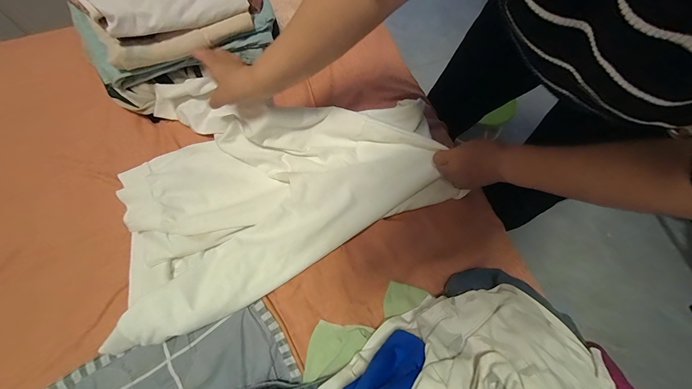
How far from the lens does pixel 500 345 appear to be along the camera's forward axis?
34.5 centimetres

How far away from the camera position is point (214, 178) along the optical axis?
52.3cm

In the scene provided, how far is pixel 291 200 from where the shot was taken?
0.494 metres

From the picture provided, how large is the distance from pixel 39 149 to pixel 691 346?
6.911 ft

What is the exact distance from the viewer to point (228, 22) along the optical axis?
0.502 metres

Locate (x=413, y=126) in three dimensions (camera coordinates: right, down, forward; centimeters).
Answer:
(13.3, -13.3, 57.2)

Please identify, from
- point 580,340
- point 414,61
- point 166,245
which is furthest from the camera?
point 414,61

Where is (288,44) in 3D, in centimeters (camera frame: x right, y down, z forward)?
(-7.6, -19.8, 38.3)

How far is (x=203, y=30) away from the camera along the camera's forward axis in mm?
491

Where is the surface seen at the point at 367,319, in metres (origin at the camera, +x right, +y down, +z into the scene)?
(0.034, 0.199, 0.465)

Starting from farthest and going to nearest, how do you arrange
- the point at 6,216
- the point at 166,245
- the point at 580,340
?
the point at 6,216 > the point at 166,245 > the point at 580,340

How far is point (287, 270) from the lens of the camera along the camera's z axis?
0.462 m

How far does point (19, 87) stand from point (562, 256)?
1767 mm

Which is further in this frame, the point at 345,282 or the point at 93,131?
the point at 93,131

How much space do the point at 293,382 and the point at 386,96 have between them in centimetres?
56.3

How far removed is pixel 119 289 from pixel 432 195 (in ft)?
1.780

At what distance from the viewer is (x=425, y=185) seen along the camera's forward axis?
0.534m

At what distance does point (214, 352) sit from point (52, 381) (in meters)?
0.221

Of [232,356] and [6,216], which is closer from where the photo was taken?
[232,356]

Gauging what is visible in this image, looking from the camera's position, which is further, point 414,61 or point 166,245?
point 414,61

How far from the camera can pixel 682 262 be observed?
1089 mm

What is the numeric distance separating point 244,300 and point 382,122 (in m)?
0.385

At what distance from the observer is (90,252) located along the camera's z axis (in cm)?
48.5
